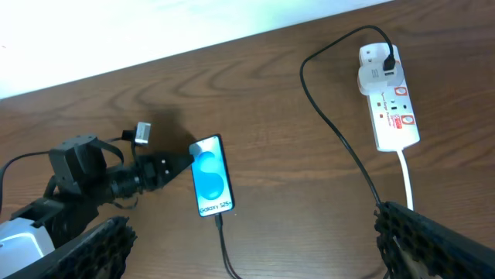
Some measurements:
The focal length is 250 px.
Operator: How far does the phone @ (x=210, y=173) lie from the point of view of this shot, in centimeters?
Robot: About 52.2 centimeters
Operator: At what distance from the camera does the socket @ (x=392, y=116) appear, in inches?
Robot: About 17.0 inches
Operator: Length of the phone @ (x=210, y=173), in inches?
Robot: About 6.1 inches
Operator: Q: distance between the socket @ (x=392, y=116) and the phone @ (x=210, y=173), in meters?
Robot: About 0.356 meters
